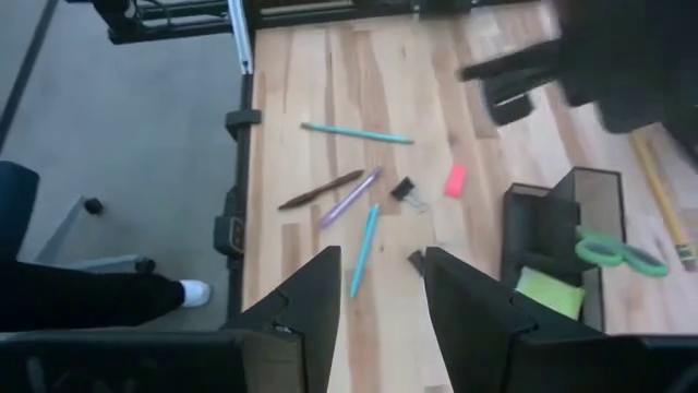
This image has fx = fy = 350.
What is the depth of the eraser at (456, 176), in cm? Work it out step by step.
Real size ≈ 5.1 cm
Edge pixels: (451, 197), (460, 166)
Apparent size = √((460 − 451)² + (197 − 166)²) = 32 px
Distance from the camera = focal length × real size ÷ apparent size = 350 × 5.1 ÷ 32 = 55.8 cm
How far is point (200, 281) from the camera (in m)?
1.373
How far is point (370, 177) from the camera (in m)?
0.545
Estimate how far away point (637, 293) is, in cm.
45.7
